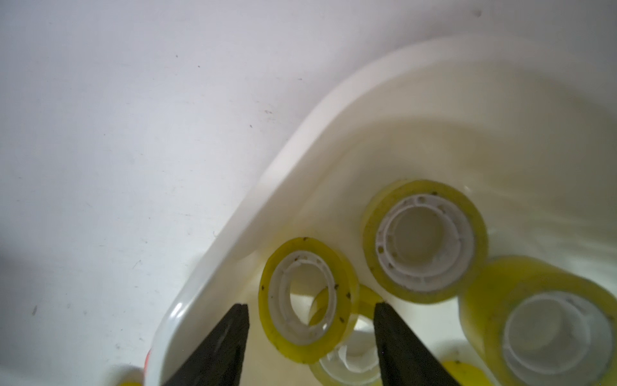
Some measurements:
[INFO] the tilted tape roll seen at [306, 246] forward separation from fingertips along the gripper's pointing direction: 2.1 cm
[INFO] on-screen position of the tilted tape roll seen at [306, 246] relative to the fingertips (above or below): above
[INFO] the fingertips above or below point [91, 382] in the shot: above
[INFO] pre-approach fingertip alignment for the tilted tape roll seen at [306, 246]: left: 0.2 cm; up: 1.8 cm
